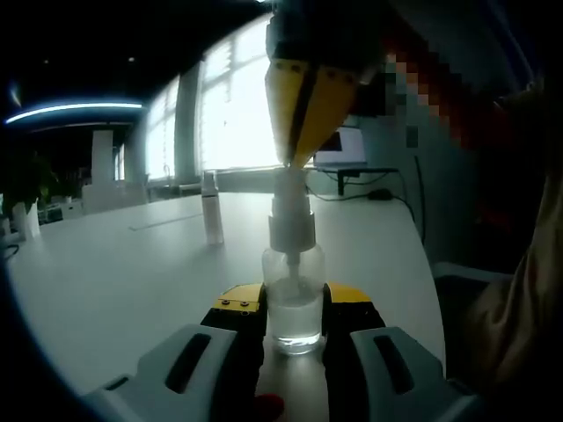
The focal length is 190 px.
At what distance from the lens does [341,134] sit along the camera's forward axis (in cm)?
89.6

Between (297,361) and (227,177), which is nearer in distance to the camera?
(297,361)

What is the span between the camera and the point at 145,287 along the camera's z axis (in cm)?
14.5

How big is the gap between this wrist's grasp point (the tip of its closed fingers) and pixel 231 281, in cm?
8.1

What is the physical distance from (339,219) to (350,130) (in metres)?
0.703

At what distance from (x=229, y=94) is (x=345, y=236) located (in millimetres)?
2024

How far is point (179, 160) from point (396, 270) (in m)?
2.740

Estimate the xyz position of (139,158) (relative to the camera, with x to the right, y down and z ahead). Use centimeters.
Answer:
(-329.6, -102.9, 307.1)

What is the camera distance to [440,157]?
75.1 centimetres

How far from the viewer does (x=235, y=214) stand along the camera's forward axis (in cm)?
49.8

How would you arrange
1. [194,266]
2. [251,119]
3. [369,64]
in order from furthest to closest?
[251,119] > [194,266] > [369,64]

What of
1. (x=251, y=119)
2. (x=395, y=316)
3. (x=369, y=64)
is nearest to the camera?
(x=369, y=64)

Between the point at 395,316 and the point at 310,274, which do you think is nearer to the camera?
the point at 310,274

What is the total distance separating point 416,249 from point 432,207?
89.7 centimetres

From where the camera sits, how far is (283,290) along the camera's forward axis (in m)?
0.085

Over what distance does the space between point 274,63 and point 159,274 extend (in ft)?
0.782

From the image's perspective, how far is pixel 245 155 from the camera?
5.595 feet

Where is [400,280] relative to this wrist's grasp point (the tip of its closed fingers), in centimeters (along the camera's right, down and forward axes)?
(11.7, 2.7, 2.8)

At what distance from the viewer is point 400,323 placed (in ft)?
0.321

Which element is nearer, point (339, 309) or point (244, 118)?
point (339, 309)

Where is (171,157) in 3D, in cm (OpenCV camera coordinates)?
(-181.1, -73.3, 241.9)

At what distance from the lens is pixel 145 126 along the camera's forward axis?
9.408 feet

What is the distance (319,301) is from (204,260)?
0.184m

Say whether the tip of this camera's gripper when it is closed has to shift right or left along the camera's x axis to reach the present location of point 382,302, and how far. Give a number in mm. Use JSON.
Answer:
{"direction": "right", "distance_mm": 83}

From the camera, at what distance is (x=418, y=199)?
2.872 feet

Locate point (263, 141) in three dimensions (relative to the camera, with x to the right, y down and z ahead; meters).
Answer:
(-0.214, -0.566, 1.575)

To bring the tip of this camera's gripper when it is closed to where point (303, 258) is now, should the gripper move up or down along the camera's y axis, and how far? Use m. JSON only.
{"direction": "up", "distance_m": 0.025}
